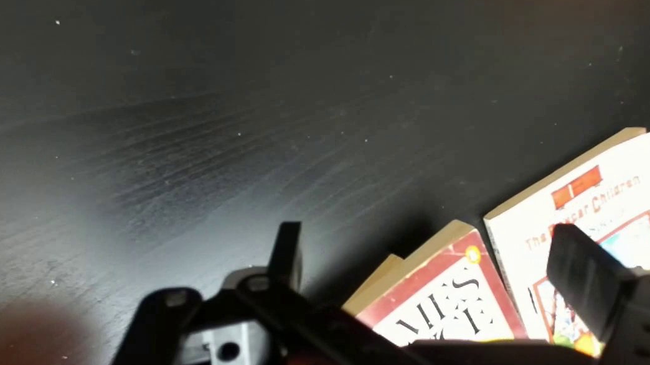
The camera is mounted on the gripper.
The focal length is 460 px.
Of point 616,12 and point 258,350, the more distant from the viewpoint is point 616,12.
Point 344,357 has a depth from the camera of 3 inches.
Point 197,48 lies at roughly 8 inches from the camera.
Measured from the camera, point 167,349 is 4 inches away.
From the viewpoint of this photo, point 50,296 is 8 inches away.
Point 74,91 has a depth from the camera of 8 inches.
Going straight from point 344,357 to point 616,12 covers 13 inches.
The actual distance between point 50,296 and point 167,349 is close to 6 inches.
